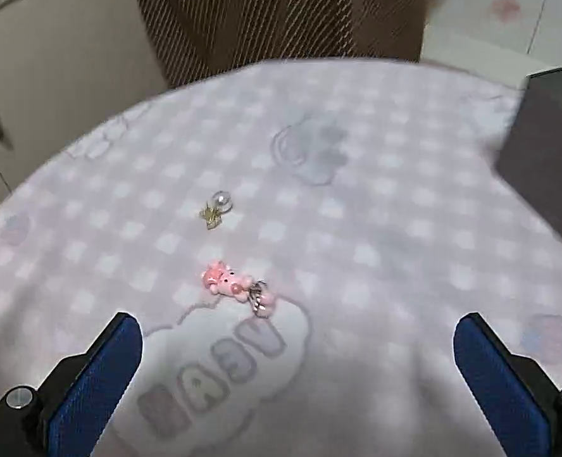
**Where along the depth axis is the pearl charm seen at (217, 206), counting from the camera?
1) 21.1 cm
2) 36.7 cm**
1

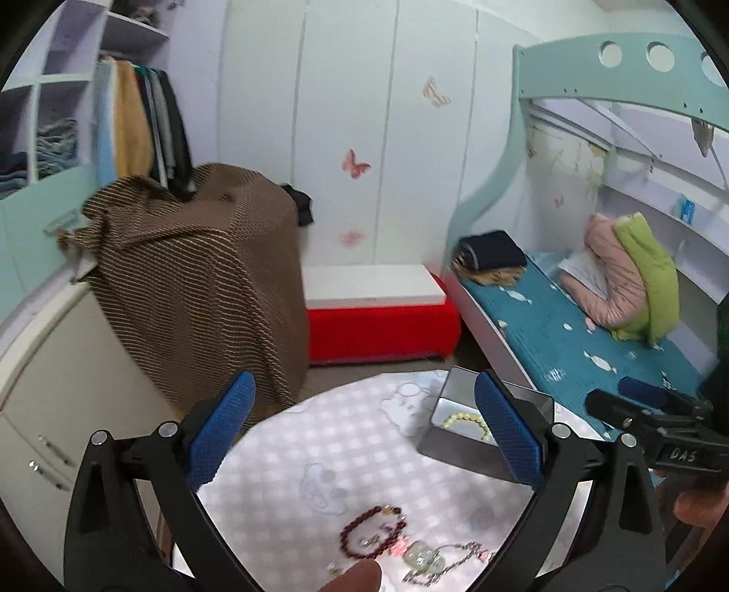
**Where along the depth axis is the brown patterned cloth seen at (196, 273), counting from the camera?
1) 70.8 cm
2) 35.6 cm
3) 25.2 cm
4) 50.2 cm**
4

